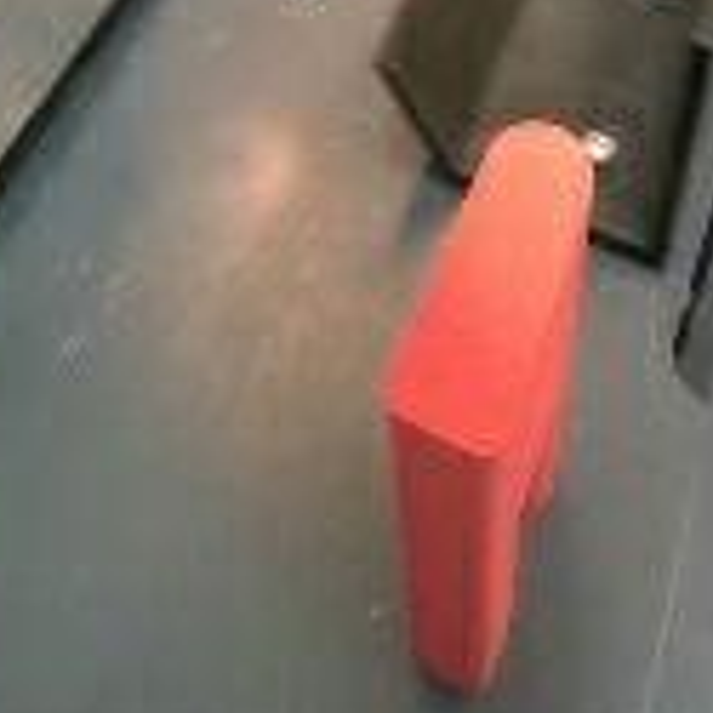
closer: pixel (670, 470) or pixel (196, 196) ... Pixel (670, 470)
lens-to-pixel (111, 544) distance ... 0.270 meters
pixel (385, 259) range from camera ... 0.305 meters
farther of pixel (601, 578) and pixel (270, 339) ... Pixel (270, 339)
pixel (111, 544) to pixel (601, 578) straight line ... 0.142 meters
